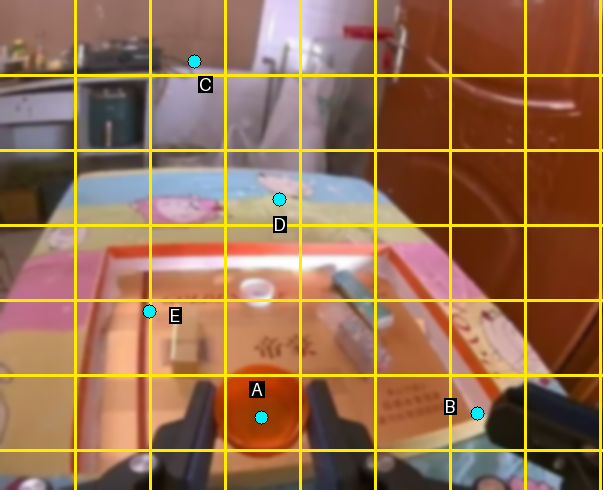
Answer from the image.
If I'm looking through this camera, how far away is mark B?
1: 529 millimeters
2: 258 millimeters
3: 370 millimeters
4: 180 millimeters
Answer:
2
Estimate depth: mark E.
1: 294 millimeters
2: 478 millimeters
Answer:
1
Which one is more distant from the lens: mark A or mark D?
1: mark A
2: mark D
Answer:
2
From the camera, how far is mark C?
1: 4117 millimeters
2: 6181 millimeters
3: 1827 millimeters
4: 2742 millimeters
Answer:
3
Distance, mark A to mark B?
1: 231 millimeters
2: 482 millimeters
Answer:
1
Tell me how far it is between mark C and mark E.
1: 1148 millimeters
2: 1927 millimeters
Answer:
2
